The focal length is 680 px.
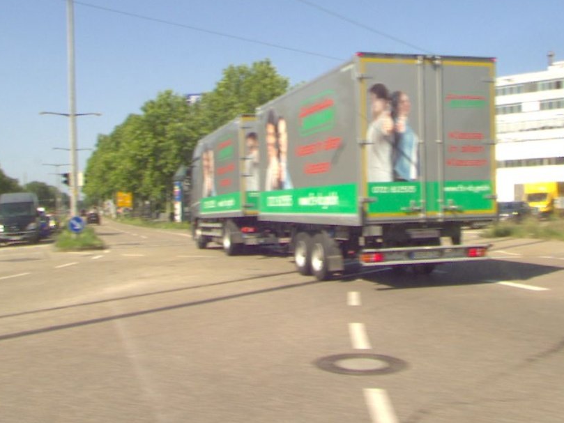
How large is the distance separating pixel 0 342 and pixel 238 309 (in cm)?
328

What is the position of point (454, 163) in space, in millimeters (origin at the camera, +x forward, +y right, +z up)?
(11069, 2766, 742)

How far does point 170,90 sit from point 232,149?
167ft

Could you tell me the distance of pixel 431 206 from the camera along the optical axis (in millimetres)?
10928

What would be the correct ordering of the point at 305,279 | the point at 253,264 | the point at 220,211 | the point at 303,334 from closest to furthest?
the point at 303,334 → the point at 305,279 → the point at 253,264 → the point at 220,211

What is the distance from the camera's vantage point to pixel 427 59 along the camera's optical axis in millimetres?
10805

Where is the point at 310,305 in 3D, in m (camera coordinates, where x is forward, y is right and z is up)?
(9.97, 0.40, -1.32)

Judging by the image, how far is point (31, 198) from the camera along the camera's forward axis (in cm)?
3427

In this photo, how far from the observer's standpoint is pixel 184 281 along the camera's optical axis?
13.4m

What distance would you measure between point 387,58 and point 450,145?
169cm

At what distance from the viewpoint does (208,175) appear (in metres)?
22.7

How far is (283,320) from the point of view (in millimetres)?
8711

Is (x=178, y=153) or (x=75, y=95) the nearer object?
(x=75, y=95)

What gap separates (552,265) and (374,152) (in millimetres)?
6548

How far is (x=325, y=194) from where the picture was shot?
12.4 m

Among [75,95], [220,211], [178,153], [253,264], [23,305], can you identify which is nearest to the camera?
[23,305]

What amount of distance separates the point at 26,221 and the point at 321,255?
2377 centimetres

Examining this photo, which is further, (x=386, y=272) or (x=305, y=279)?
(x=386, y=272)

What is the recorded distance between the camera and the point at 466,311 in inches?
360

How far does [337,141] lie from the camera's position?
1179cm

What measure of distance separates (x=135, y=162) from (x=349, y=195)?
58.0 metres

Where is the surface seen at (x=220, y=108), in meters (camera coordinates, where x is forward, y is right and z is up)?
(68.45, -6.18, 9.92)

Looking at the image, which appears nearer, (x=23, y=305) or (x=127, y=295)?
(x=23, y=305)
